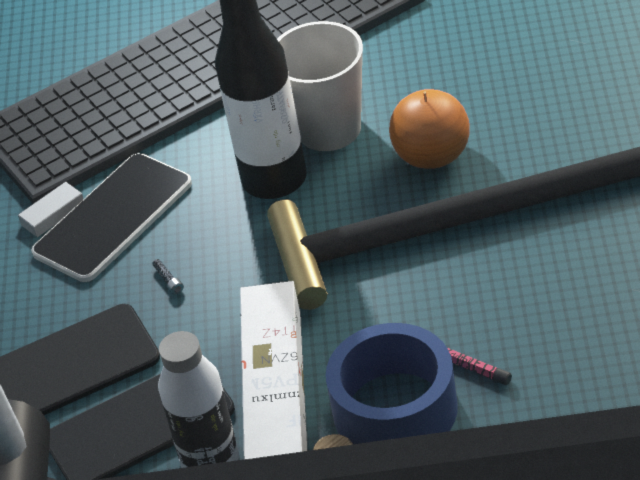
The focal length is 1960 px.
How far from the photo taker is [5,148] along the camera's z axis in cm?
181.1

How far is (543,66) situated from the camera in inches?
71.58

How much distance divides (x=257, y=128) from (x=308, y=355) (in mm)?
210

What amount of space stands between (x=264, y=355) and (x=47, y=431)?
0.20m

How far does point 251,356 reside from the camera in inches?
61.27

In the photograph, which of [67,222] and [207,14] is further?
[207,14]

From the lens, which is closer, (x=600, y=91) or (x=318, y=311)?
(x=318, y=311)

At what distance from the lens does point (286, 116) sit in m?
1.69

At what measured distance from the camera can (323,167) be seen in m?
1.76

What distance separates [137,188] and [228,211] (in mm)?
89

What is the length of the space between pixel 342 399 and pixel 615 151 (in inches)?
15.17

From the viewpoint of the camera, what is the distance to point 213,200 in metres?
1.75

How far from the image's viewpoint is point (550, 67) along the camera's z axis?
181.6cm

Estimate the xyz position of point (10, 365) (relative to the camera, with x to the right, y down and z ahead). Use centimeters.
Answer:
(-25.6, 10.4, 162.8)

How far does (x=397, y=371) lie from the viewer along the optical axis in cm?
157.5

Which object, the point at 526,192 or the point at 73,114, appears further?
the point at 73,114

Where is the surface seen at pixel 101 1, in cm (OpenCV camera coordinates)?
(-22.0, -24.0, 197.9)
